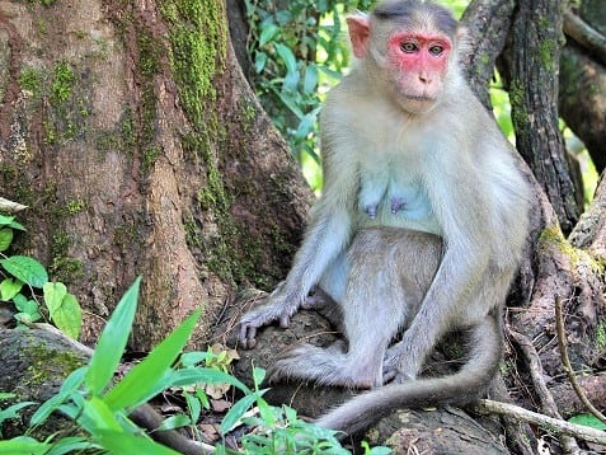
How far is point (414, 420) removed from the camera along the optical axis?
342 cm

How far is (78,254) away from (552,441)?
1985 mm

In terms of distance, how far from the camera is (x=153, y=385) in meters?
2.21

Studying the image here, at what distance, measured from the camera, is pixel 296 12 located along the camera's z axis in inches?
233

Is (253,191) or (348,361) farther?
(253,191)

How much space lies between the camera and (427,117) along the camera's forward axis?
405cm

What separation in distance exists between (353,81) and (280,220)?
722 mm

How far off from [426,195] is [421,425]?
1.09m

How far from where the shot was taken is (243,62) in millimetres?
5803

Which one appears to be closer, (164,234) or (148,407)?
(148,407)

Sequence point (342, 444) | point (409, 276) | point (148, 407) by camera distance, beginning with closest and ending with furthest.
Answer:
1. point (148, 407)
2. point (342, 444)
3. point (409, 276)

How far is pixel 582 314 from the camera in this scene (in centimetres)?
453

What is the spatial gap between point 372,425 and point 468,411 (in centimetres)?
47

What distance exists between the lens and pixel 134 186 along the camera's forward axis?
388cm

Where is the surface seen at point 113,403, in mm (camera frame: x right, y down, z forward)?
(-411, 382, 2188)

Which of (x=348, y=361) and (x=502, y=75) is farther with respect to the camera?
(x=502, y=75)

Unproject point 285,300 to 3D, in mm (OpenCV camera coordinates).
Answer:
(-72, 298, 4075)

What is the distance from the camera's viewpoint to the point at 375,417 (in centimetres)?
339

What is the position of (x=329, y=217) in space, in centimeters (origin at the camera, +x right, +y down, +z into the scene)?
(12, -4, 430)

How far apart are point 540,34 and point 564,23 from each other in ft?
4.75

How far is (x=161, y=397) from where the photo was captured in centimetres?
344

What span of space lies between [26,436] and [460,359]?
198 centimetres

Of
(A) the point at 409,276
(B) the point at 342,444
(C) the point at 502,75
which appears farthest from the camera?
(C) the point at 502,75
